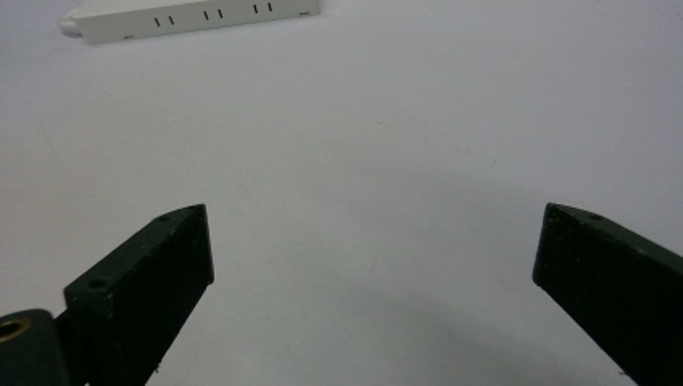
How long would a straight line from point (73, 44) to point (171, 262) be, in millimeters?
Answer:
My estimate is 357 mm.
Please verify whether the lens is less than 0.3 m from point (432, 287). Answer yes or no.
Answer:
yes
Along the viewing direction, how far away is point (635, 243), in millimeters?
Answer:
Approximately 68 mm.
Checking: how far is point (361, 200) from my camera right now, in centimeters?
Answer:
Somewhere near 17.1 cm.
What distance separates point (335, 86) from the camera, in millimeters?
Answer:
Its depth is about 236 mm.
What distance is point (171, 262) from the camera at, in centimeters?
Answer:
Its depth is about 7.5 cm.
